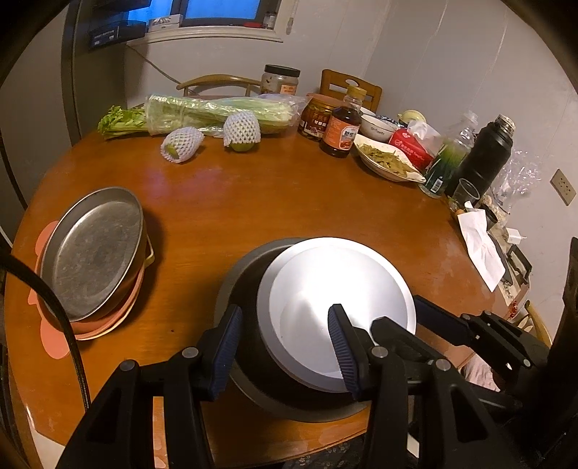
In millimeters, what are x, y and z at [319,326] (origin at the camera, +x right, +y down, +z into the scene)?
(24, 54, 154)

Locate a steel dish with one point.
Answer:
(90, 253)

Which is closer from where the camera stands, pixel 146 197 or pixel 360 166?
pixel 146 197

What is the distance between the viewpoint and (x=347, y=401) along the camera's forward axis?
0.382 ft

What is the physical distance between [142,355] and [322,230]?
0.236 meters

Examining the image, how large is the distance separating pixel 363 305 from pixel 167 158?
335mm

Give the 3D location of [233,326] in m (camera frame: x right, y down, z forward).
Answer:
(-0.026, 0.036, 0.101)

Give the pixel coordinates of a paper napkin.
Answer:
[481, 242]

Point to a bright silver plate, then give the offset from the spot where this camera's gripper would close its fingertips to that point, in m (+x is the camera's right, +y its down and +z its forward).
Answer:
(343, 285), offset (0.045, -0.008, 0.038)

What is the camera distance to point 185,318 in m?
0.168

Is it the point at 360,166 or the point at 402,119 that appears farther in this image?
the point at 402,119

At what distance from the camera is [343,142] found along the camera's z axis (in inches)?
14.87

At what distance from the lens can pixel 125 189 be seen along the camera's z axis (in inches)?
6.47

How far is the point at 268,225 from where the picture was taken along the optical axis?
0.254 meters

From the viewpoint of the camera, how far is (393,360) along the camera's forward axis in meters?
0.069

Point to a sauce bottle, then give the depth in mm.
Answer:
(343, 130), 358 mm

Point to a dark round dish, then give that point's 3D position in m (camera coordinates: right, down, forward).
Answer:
(246, 285), at (-0.029, 0.024, 0.154)

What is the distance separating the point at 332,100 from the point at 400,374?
512 millimetres

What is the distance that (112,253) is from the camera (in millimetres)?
155

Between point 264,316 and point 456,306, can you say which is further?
point 456,306

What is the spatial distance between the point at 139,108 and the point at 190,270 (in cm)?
36.1

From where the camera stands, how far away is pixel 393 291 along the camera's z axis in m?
0.147

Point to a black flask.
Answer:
[484,159]
